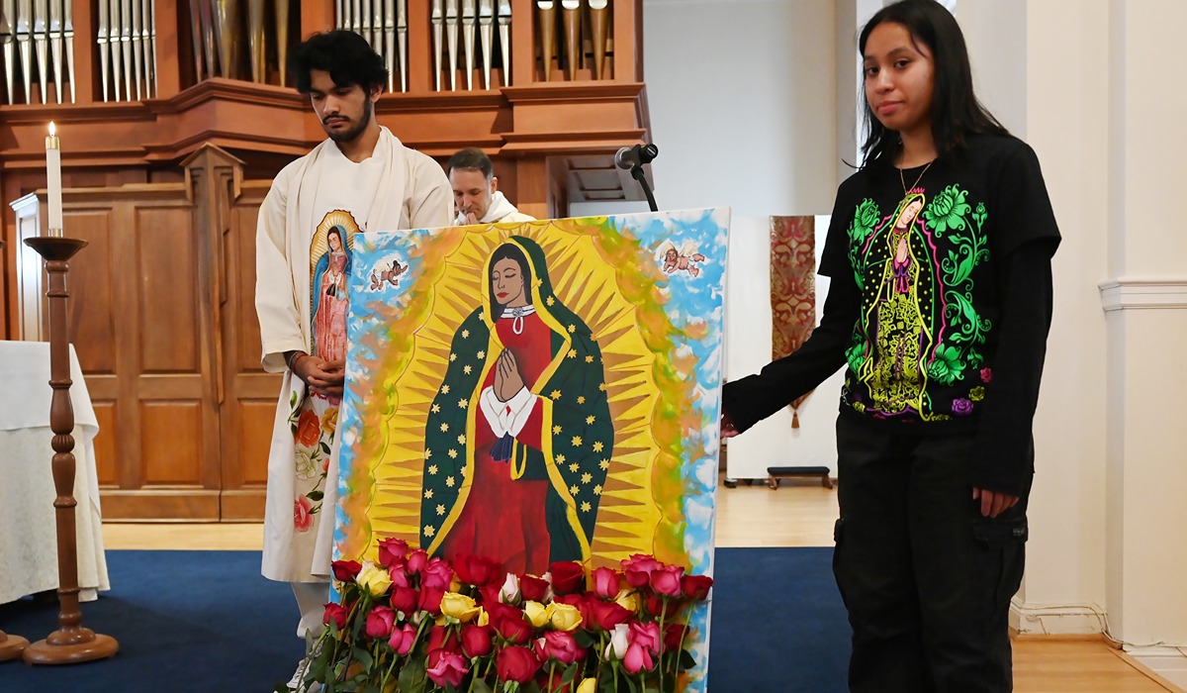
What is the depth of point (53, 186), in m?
2.73
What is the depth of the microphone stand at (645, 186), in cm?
236.8
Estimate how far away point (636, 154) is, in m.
2.36
